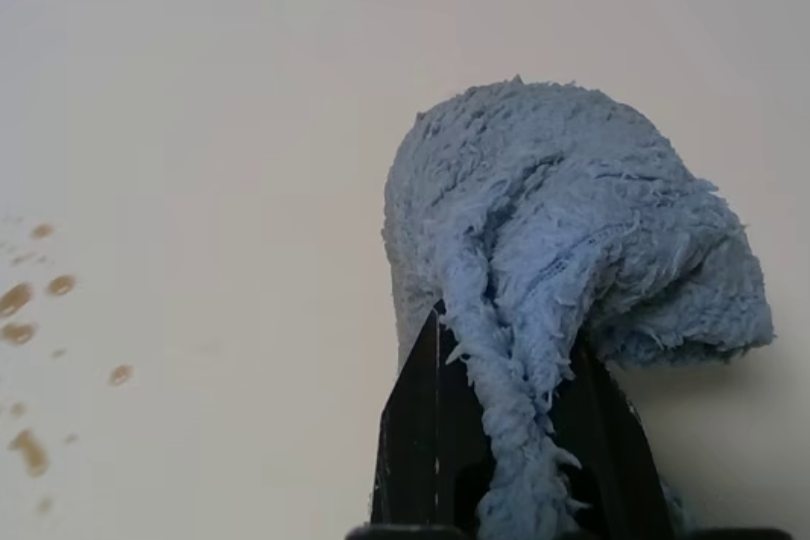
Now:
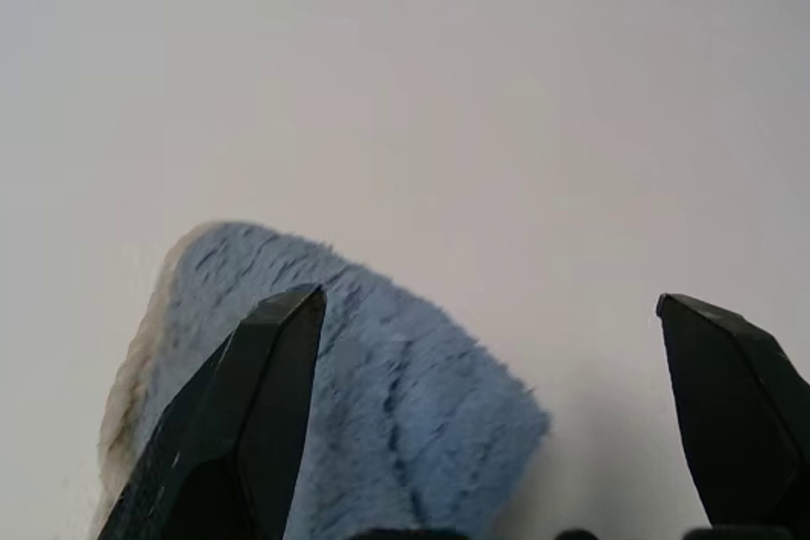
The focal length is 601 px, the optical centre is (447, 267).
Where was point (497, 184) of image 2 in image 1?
out of view
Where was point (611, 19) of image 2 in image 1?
out of view
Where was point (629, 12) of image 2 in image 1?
out of view
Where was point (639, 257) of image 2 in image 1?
out of view
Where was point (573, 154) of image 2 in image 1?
out of view
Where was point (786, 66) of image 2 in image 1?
out of view
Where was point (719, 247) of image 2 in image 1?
out of view
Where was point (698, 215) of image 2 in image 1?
out of view
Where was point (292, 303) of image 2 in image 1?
on the gripper
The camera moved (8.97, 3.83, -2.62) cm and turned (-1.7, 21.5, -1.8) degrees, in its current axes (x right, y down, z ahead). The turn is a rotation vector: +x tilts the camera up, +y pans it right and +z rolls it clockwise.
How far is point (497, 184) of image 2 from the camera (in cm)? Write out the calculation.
In image 1: out of view, so can't triangulate
Estimated depth: about 25.3 cm
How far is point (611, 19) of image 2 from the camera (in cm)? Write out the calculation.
In image 1: out of view, so can't triangulate
Estimated depth: about 33.1 cm
